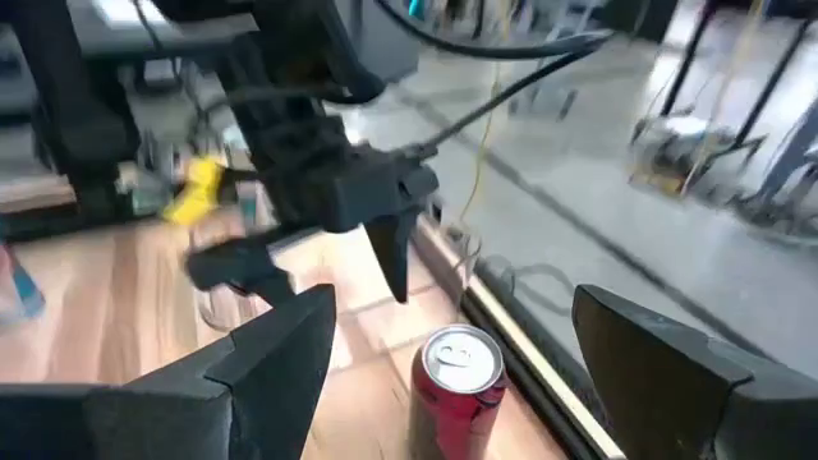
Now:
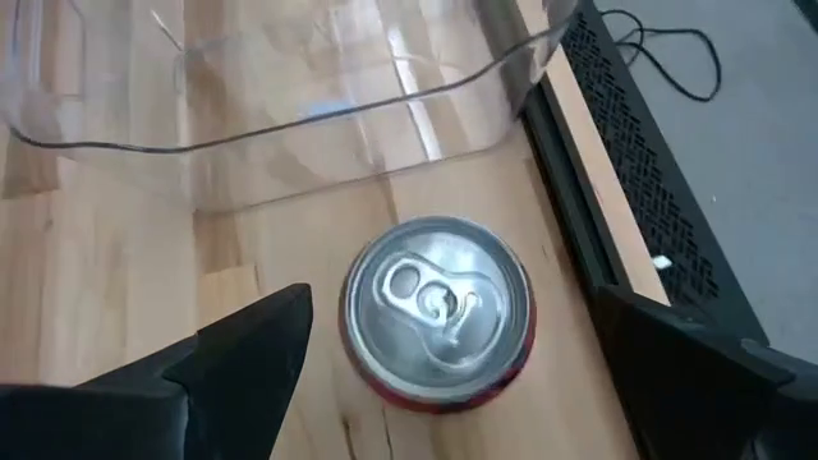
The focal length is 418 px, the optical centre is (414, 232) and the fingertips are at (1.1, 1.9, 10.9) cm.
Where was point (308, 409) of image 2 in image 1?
out of view
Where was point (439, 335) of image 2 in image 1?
[464, 369]
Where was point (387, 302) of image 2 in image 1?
[438, 360]
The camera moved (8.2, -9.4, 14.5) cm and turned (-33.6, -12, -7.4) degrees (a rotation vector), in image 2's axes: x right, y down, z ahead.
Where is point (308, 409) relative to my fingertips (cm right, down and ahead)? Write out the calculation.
Same point in image 1: out of view, so can't triangulate
Depth ≈ 22.8 cm
Right of the camera = (x − centre x) × depth / focal length = (308 − 414) × 22.8 / 418 = -5.8 cm
Down from the camera = (y − centre y) × depth / focal length = (409 − 232) × 22.8 / 418 = 9.7 cm
Offset = (right, down, depth) − fingertips = (-5.8, 9.7, 22.8) − (1.1, 1.9, 10.9) = (-6.9, 7.8, 11.9) cm
Between the fingers? no
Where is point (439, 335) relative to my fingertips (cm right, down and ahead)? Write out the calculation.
Same point in image 1: (464, 369)
Lens distortion: small
Without the rotation = (464, 369) rotated by (33.6, 12, 7.4) degrees = (554, 128)
Disparity in y = 128 − 335 = -207 px
Pixels from centre = 128 − 232 = -104 px
Depth = (focal length × move down − pixels from centre × move ahead) / disparity = (418 × (-9.4) − (-104) × 14.5) / (-207) = (-3929.2 − (-1508)) / (-207) = -2421.2 / (-207) = 11.7 cm
Right of the camera = (x − centre x) × depth / focal length = (439 − 414) × 11.7 / 418 = 0.7 cm
Down from the camera = (y − centre y) × depth / focal length = (335 − 232) × 11.7 / 418 = 2.9 cm
Offset = (right, down, depth) − fingertips = (0.7, 2.9, 11.7) − (1.1, 1.9, 10.9) = (-0.4, 1.0, 0.8) cm
Between the fingers? maybe
